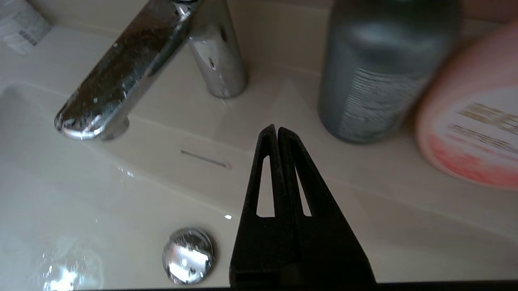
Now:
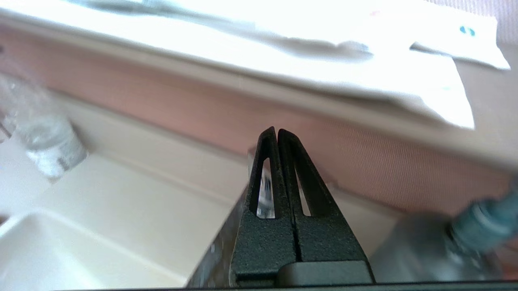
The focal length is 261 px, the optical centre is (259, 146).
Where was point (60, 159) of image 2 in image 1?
[21, 31]
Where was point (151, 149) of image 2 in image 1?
[98, 0]
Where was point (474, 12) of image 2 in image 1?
out of view
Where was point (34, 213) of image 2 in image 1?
[12, 84]
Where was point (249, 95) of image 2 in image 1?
out of view
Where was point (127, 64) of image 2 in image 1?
out of view
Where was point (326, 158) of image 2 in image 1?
out of view
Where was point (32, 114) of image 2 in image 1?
out of view
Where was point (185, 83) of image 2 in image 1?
out of view
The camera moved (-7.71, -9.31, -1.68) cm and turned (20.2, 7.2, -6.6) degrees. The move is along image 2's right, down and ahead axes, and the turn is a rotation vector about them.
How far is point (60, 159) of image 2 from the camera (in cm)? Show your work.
Same point in image 1: (21, 31)
Lens distortion: small
Corrected for the turn = (21, 31) rotated by (-20.2, -7.2, 6.6) degrees = (-4, 94)
Parallax in y = 94 - 159 = -65 px
Pixels from centre = 94 - 146 = -52 px
Depth = (focal length · move down - pixels from centre · move ahead) / parallax = (261 · (-9.31) - (-52) · (-1.68)) / (-65) = (-2429.91 - 87.36) / (-65) = -2517.27 / (-65) = 38.7 cm
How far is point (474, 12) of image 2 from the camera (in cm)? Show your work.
Same point in image 1: out of view, so can't triangulate
Depth by eye ≈ 15.8 cm
